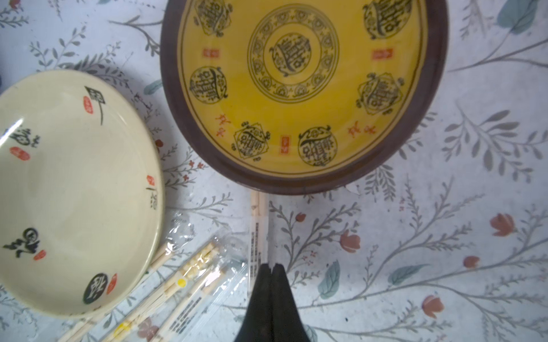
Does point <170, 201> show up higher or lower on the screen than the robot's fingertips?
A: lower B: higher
B
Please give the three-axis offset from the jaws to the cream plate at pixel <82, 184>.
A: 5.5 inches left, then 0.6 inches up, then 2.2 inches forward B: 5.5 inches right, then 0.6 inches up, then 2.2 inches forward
A
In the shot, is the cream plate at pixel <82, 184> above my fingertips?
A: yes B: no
A
